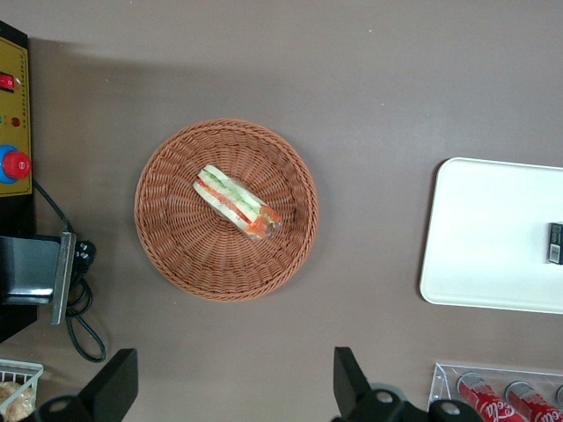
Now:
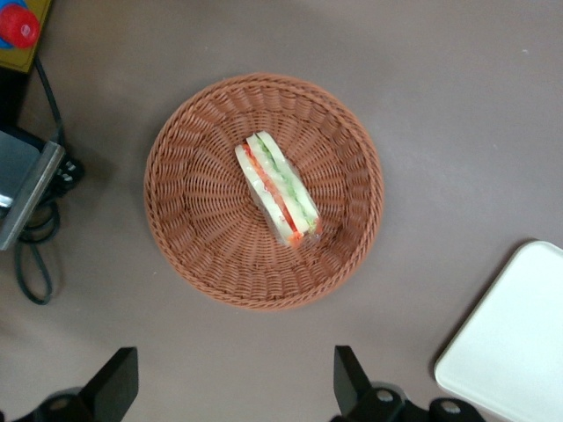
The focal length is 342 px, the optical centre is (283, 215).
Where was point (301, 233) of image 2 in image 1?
[257, 223]
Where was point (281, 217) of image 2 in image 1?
[236, 217]
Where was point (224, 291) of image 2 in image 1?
[228, 292]
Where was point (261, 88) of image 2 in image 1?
[192, 136]
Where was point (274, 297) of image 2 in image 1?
[266, 282]
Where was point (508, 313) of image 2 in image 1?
[456, 223]
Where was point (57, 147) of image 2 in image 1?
[69, 234]
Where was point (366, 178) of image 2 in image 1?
[293, 167]
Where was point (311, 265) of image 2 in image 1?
[286, 247]
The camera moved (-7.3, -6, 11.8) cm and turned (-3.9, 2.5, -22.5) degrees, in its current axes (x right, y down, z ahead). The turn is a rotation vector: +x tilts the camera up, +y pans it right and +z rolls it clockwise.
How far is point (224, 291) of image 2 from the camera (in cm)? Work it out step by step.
In image 1: (228, 292)
Lens distortion: small
Corrected for the turn = (228, 292) rotated by (3.9, -2.5, 22.5) degrees = (193, 239)
Parallax in y = 239 - 291 = -52 px
Pixels from centre = 239 - 215 = 24 px
Depth = (focal length × move down - pixels from centre × move ahead) / parallax = (342 × (-6) - 24 × 11.8) / (-52) = (-2052 - 283.2) / (-52) = -2335.2 / (-52) = 44.9 cm
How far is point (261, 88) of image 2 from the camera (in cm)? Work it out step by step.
In image 1: (192, 136)
Lens distortion: small
Corrected for the turn = (192, 136) rotated by (3.9, -2.5, 22.5) degrees = (217, 78)
Parallax in x = 217 - 261 = -44 px
Pixels from centre = 217 - 283 = -66 px
Depth = (focal length × move right - pixels from centre × move ahead) / parallax = (342 × (-7.3) - (-66) × 11.8) / (-44) = (-2496.6 - (-778.8)) / (-44) = -1717.8 / (-44) = 39.0 cm
